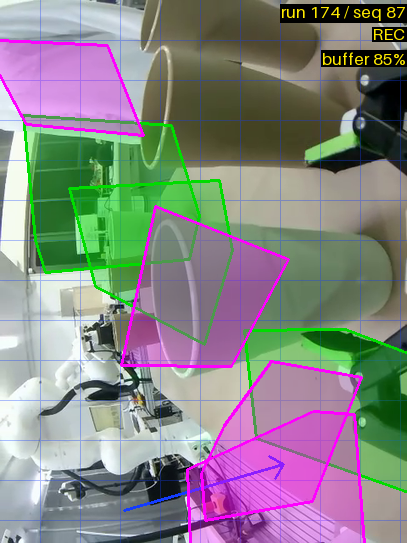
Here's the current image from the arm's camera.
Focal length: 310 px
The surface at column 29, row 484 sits one hundred twenty-two inches from the camera.
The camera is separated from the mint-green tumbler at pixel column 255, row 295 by six inches.
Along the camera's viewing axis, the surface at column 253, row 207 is fifteen inches out.
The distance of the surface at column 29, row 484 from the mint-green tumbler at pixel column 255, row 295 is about two hundred one inches.
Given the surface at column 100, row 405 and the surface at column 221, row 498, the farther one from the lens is the surface at column 100, row 405.
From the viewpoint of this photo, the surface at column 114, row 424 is one hundred twenty-three inches away.
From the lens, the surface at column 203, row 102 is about six inches away.
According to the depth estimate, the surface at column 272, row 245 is six inches from the camera.
